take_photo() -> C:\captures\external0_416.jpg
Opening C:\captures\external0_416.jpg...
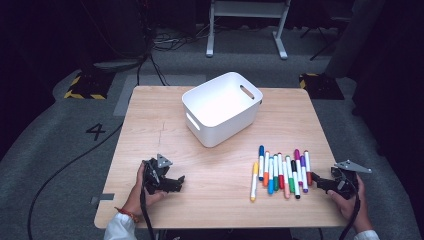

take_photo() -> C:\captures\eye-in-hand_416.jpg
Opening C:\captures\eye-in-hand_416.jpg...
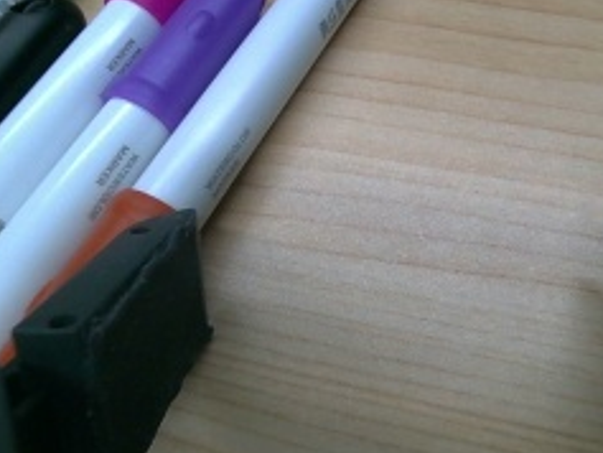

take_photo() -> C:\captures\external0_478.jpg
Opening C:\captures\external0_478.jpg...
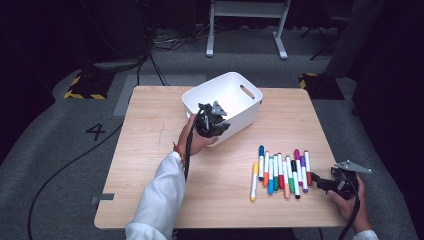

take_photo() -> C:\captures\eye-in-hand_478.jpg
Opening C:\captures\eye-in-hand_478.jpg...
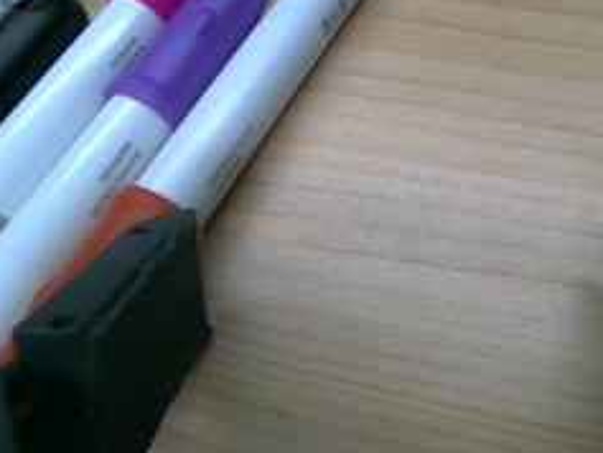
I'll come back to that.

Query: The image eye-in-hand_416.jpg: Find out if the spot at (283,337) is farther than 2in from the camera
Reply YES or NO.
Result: YES.
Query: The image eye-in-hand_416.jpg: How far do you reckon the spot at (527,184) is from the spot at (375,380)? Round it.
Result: Close to 2in.
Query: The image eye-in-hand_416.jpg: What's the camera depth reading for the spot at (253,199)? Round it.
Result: I'd say 5in.
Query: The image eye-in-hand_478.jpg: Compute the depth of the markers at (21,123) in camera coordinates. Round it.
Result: Close to 4in.
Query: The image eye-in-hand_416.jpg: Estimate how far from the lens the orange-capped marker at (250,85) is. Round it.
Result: I'd say 4in.
